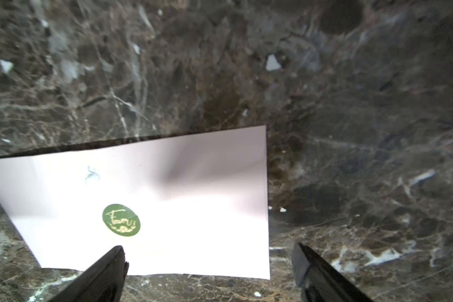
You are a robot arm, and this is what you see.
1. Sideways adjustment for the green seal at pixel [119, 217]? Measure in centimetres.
7.1 cm to the left
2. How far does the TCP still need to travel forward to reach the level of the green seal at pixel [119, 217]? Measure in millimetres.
around 36 mm
